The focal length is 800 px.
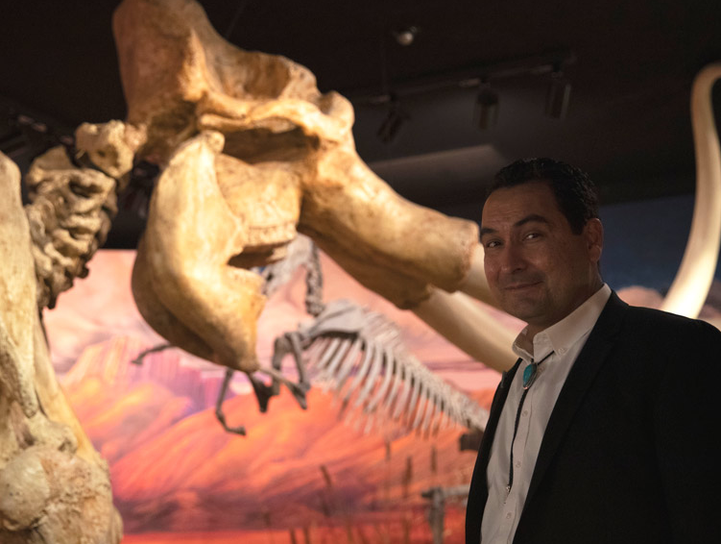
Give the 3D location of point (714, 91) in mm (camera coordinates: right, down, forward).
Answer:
(1585, -806, 3617)

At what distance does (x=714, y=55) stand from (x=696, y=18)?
30 centimetres

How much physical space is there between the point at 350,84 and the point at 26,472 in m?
2.33

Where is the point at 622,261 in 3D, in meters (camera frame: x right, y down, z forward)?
(1.76, -0.07, 5.42)

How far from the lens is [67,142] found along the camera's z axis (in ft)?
12.4

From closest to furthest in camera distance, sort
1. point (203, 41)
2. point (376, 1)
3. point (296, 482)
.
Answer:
1. point (203, 41)
2. point (376, 1)
3. point (296, 482)

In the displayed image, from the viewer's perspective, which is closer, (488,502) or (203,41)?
(488,502)

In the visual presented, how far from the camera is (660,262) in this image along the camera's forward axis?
5.33 m

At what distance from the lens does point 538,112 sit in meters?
3.78

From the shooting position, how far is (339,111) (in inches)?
88.7

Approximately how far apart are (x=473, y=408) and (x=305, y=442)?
187cm

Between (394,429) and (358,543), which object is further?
(394,429)

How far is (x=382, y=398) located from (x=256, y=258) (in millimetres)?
2648

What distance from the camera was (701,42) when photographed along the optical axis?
3.21 metres

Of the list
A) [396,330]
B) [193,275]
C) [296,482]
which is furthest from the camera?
[296,482]

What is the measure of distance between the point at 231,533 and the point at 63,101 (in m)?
3.41

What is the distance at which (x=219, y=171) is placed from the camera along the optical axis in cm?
212

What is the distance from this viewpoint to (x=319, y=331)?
4550mm

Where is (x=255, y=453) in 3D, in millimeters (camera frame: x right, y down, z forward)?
(-796, 1377, 6085)

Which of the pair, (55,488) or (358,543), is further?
(358,543)

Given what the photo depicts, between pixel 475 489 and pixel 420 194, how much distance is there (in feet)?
11.2

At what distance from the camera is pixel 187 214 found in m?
1.86

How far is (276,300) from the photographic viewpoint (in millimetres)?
6774
